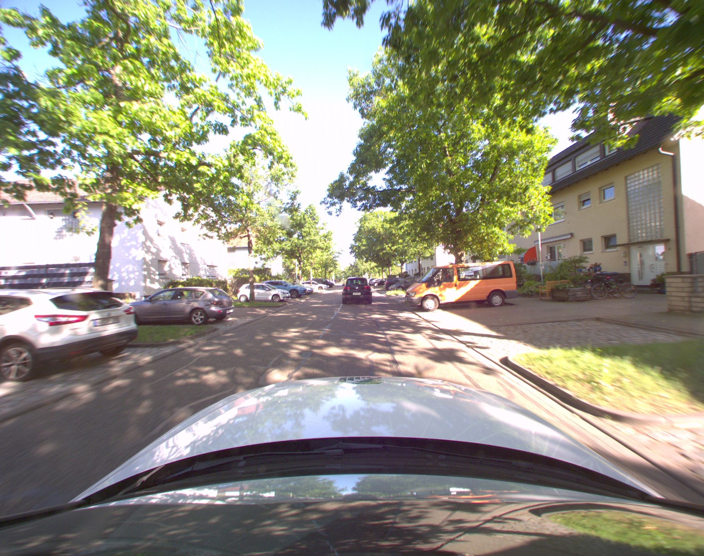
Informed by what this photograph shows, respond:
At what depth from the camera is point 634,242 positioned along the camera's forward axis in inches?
524

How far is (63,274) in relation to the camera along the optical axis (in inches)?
469

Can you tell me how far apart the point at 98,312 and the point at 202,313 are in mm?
4926

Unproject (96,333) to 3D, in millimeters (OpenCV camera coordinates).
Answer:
(-5097, 1105, 5157)

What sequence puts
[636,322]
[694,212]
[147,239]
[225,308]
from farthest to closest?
[147,239], [694,212], [225,308], [636,322]

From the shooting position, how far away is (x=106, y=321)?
212 inches

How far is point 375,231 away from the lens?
3190 centimetres

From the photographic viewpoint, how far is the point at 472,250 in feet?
51.0

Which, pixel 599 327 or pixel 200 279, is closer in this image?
pixel 599 327

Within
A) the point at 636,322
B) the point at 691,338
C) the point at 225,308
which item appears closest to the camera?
the point at 691,338

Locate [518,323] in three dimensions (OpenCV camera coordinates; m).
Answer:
(4.73, 1.36, 7.71)

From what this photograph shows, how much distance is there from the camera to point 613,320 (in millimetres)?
7192

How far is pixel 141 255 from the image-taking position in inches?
662

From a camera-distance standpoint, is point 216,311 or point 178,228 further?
point 178,228

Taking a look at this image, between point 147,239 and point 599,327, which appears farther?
point 147,239

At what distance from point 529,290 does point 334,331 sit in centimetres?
1166

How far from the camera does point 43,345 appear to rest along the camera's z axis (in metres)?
4.63

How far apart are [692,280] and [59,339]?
20.5 m

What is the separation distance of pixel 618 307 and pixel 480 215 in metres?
6.41

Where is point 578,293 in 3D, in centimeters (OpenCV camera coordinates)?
(938, 73, 1117)

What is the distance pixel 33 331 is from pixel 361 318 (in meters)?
8.02

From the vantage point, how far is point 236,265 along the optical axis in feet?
126

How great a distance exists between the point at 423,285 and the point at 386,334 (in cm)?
535
